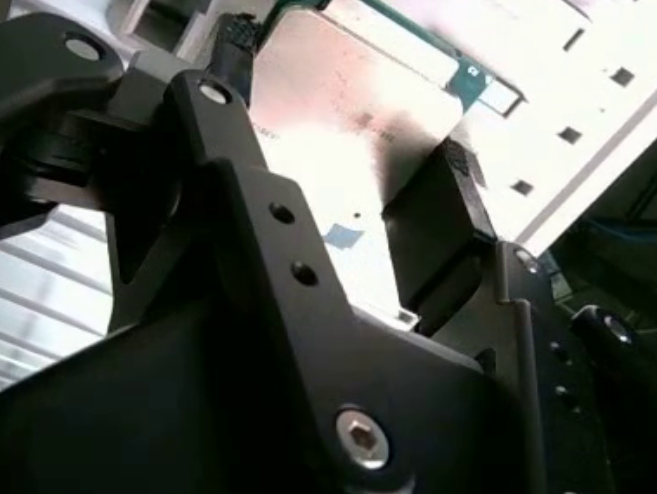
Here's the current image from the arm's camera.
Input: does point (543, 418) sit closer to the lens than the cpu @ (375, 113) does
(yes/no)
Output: Yes.
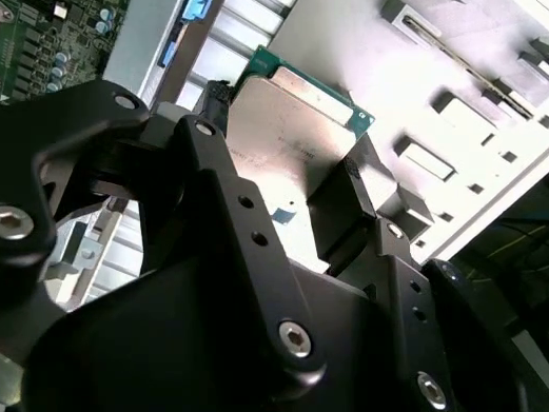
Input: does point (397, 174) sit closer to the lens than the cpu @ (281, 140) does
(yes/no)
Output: No.
